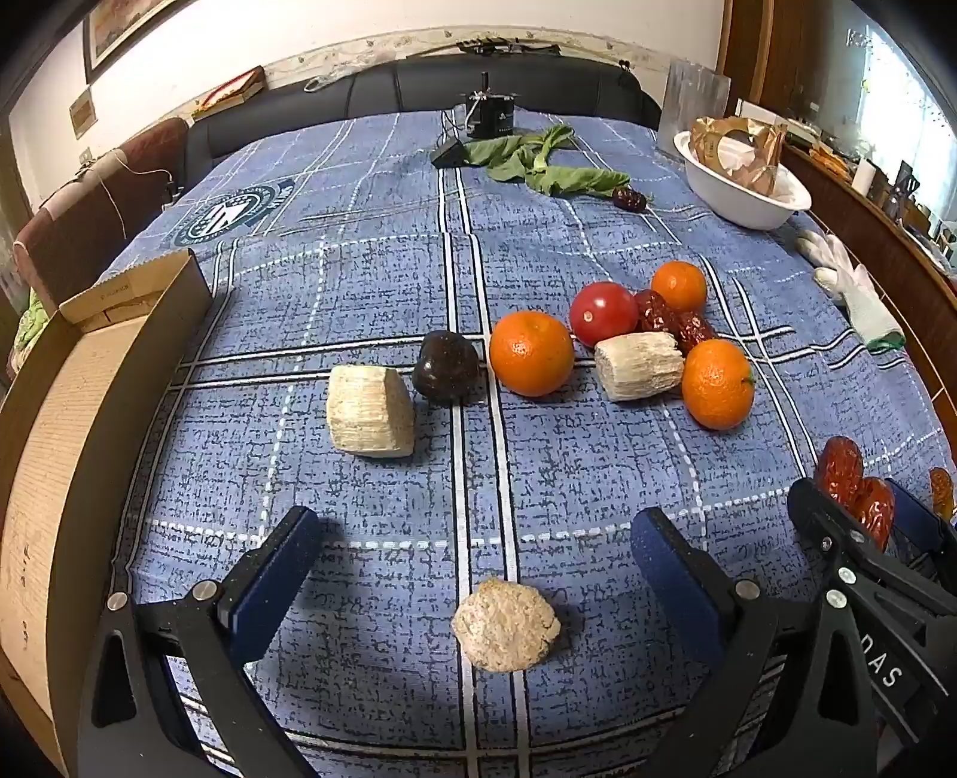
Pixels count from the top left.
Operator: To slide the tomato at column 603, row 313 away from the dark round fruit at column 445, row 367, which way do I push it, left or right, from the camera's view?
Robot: right
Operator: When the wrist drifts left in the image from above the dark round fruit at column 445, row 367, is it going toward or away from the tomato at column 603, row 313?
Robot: away from
